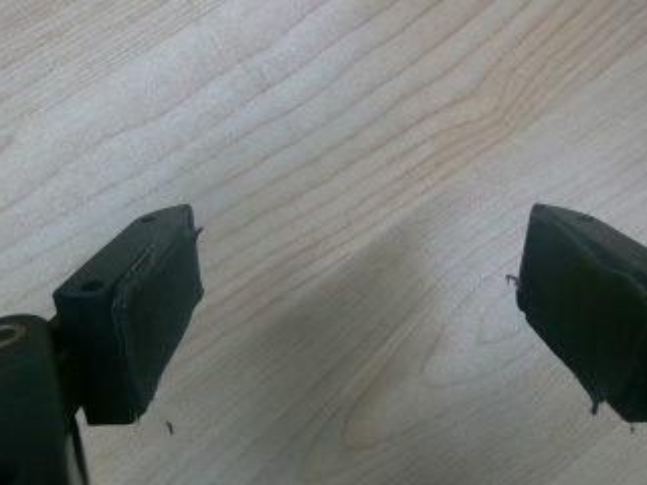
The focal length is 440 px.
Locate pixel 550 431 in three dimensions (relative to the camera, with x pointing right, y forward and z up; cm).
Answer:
(7.0, 13.3, -5.8)

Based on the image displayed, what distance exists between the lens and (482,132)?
14.0cm

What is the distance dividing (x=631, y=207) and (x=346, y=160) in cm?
9.5

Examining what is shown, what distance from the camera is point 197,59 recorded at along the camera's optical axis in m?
0.14

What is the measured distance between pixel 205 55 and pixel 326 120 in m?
0.04

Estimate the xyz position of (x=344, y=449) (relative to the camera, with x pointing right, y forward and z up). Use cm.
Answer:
(0.6, 12.9, -6.1)

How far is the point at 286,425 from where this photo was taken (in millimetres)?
128

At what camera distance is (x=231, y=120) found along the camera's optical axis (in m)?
0.14

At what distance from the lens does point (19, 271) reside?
0.419 ft

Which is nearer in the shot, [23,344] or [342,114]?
[23,344]

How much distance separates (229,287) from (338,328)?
0.04 m

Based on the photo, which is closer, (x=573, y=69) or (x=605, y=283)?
(x=605, y=283)

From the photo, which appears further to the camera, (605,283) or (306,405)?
(306,405)

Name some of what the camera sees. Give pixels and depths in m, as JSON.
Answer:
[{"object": "bare wooden table", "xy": [356, 122], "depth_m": 0.138}]

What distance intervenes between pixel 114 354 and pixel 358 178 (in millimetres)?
88

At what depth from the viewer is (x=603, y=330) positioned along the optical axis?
0.08 metres

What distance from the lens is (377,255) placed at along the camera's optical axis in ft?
0.44

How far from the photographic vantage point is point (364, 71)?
0.14 meters
